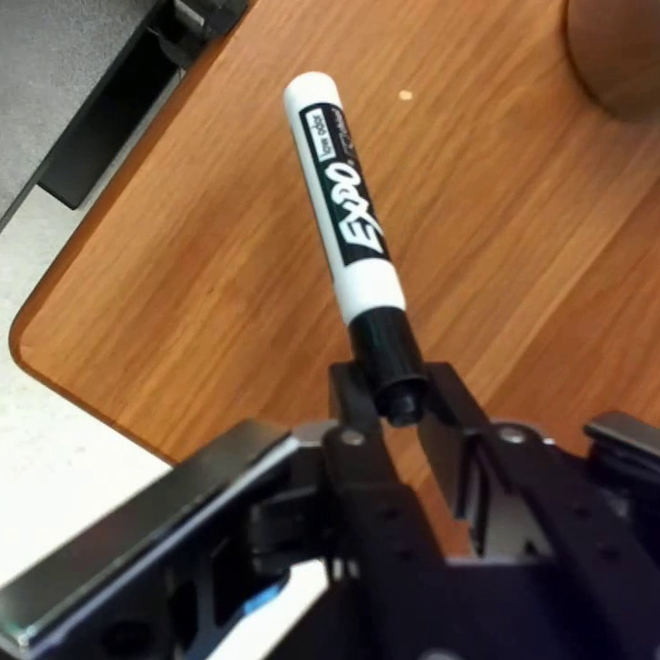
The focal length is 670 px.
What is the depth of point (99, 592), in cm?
8.6
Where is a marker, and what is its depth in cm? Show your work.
Position in the image: (368, 290)
Edge pixels: (326, 258), (384, 240)
Span in pixels = √((384 - 326)² + (258 - 240)²) = 61 px
True span ≈ 1.5 cm
Distance from the camera = focal length × true span / span in pixels = 670 × 1.5 / 61 = 16.5 cm
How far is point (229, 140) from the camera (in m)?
0.278
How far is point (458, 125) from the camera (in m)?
0.291
